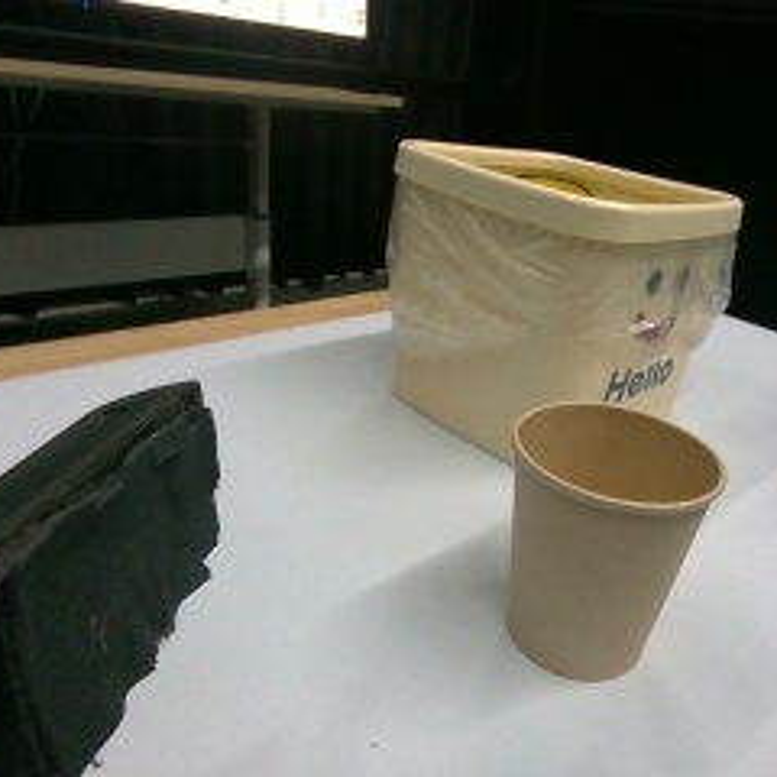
Input: Looking at the picture, what's the actual width of the paper cup near x=613, y=551 (centimeters)?
Output: 5.9
Input: Tell me how far into the scene the bin near x=558, y=299 sits, measured from the camera. Report lengths in centimeters.
Output: 33.6
Input: How long is the paper cup near x=613, y=551 at its longest point (centimeters)?
Output: 9.9
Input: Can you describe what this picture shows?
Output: A brown paper cup and a cream plastic bin with a smiling face sit on a white-covered table, with a ragged black object at the left and a dark room behind.
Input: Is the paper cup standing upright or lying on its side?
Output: The paper cup is standing upright.
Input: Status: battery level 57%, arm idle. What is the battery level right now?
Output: The battery level is 57%.
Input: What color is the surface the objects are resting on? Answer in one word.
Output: White
